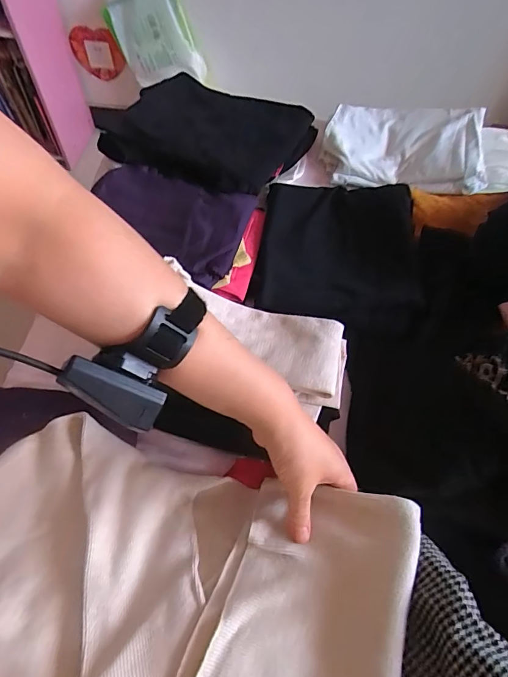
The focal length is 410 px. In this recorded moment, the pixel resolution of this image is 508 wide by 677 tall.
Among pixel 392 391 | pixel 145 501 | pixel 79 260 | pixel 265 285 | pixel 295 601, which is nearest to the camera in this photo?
pixel 79 260

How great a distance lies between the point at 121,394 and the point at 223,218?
1.264ft

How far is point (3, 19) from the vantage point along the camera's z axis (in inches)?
49.50

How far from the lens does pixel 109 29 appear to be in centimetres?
137.5

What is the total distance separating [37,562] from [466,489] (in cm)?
41.3

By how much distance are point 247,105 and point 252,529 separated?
0.719 meters

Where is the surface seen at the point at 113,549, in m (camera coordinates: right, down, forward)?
(-0.129, 0.194, 0.375)

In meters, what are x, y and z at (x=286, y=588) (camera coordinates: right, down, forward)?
(0.028, 0.217, 0.355)

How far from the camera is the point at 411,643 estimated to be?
0.331 metres

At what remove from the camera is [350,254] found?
0.604 metres

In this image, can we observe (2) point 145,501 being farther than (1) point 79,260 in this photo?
Yes

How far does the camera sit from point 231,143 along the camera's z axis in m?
0.709

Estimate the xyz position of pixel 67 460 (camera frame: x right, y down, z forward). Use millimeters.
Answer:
(-199, 131, 436)

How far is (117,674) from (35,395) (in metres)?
0.298

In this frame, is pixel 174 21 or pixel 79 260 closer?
pixel 79 260

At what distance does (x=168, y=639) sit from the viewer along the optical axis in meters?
0.326

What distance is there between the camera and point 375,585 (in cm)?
33.4

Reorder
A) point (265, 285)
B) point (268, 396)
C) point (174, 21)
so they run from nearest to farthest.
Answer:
point (268, 396)
point (265, 285)
point (174, 21)

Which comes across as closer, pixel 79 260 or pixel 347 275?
pixel 79 260

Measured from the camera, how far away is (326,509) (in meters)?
0.383

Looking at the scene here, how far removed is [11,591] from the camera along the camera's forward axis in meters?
0.356

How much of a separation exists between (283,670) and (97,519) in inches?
7.97

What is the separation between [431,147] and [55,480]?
0.758 meters
